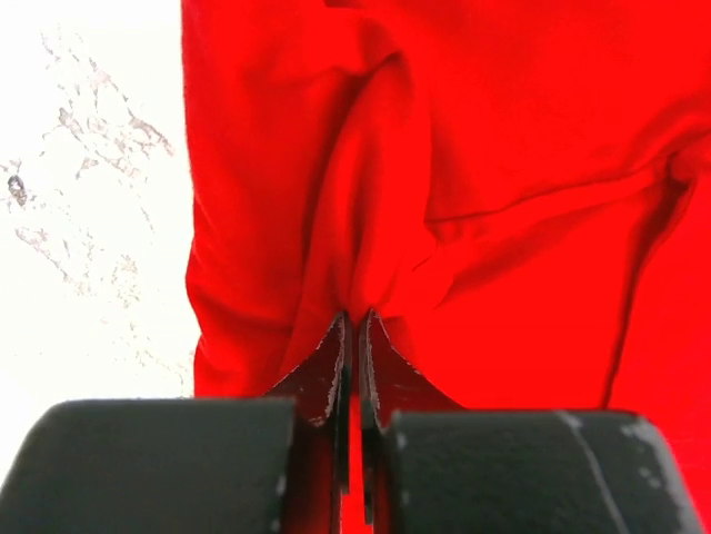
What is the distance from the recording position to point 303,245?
0.148m

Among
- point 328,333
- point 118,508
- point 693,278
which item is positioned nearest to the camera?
point 118,508

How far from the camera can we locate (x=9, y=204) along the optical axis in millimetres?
142

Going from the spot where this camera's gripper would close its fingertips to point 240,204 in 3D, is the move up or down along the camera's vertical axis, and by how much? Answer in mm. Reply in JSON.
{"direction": "up", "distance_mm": 40}

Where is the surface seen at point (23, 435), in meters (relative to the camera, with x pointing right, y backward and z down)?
(-0.131, -0.167, 0.065)

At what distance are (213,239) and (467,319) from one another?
3.85 inches

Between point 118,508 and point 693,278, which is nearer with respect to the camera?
point 118,508

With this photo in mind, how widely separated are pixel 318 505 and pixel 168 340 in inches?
5.02

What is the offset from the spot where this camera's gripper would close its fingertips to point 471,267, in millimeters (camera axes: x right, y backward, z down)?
(43, -14, -19)

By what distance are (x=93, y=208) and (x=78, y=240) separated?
13 mm

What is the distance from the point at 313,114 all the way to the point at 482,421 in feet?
0.405

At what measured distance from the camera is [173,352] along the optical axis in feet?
0.540

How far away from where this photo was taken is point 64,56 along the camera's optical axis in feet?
0.432

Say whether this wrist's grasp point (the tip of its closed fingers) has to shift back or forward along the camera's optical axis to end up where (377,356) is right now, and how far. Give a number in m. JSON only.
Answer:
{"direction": "back", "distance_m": 0.048}

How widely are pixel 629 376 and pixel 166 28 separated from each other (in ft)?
0.723

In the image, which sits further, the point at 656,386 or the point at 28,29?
the point at 656,386

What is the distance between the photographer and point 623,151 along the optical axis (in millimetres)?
158

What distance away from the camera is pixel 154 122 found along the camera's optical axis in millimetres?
140

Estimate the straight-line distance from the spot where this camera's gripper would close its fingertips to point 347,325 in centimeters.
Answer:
2.0

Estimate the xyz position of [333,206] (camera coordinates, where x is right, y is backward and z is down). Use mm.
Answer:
(-9, -138, -20)

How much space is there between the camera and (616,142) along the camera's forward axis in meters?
0.156

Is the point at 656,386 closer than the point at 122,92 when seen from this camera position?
No

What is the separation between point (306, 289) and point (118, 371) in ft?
0.270

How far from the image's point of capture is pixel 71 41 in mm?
131

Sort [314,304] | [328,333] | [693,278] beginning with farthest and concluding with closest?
[693,278], [314,304], [328,333]

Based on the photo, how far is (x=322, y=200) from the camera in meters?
0.139

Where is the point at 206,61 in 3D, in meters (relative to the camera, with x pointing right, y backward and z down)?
(-0.046, -0.128, -0.061)
